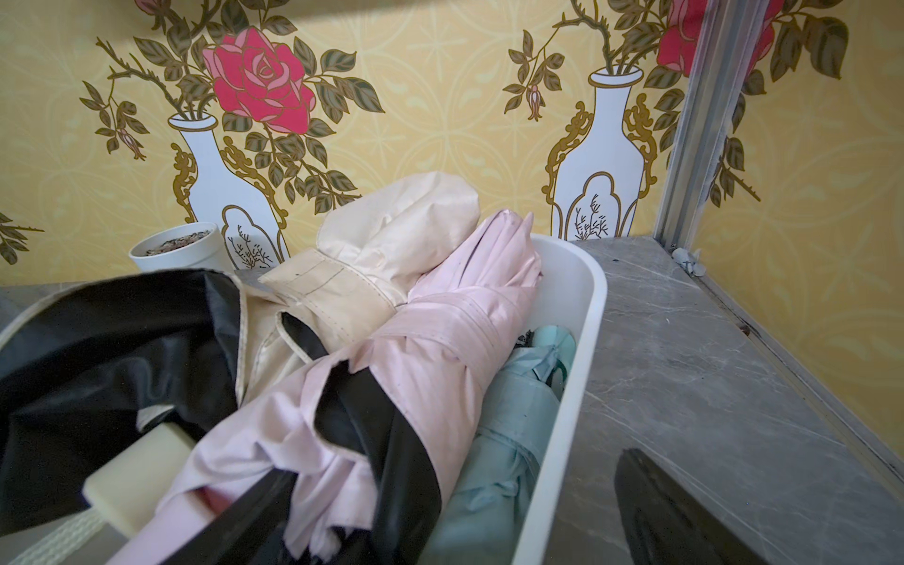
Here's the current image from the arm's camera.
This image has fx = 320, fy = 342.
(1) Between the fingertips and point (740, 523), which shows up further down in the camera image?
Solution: point (740, 523)
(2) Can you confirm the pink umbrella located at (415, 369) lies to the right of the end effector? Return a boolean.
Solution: false
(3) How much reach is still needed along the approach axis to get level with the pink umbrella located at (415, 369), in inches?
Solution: approx. 1.0 in
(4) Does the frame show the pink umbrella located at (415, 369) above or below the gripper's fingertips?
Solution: above
